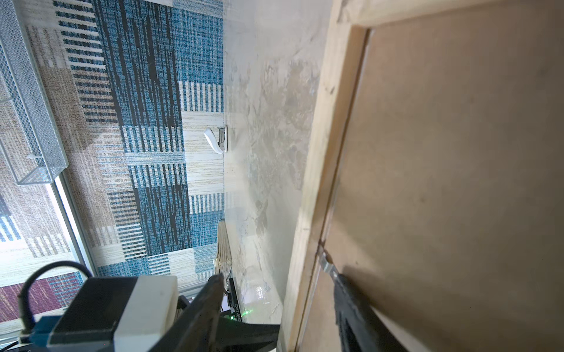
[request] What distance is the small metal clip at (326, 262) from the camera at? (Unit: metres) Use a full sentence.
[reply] Seen from the camera, the small metal clip at (326, 262) lies at a depth of 0.110 m.
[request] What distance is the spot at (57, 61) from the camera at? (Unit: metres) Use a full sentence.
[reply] Seen from the camera, the spot at (57, 61) lies at a depth of 0.412 m.
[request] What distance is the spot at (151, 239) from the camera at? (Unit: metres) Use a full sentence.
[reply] Seen from the camera, the spot at (151, 239) lies at a depth of 0.660 m.
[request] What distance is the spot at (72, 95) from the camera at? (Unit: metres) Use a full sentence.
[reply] Seen from the camera, the spot at (72, 95) lies at a depth of 0.441 m.
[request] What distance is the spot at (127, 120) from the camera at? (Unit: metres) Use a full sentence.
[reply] Seen from the camera, the spot at (127, 120) lies at a depth of 0.497 m.
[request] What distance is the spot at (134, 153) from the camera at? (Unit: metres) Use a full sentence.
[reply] Seen from the camera, the spot at (134, 153) lies at a depth of 0.536 m.
